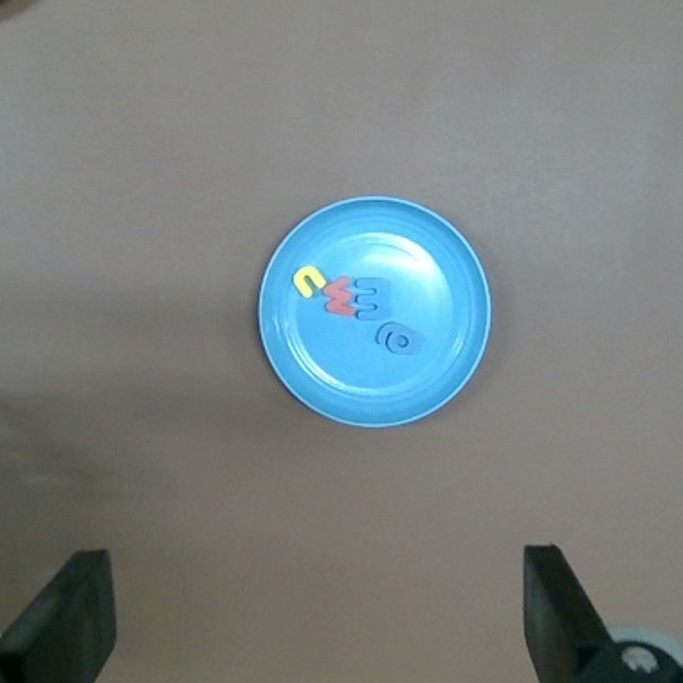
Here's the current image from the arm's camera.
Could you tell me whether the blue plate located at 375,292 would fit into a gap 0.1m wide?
nope
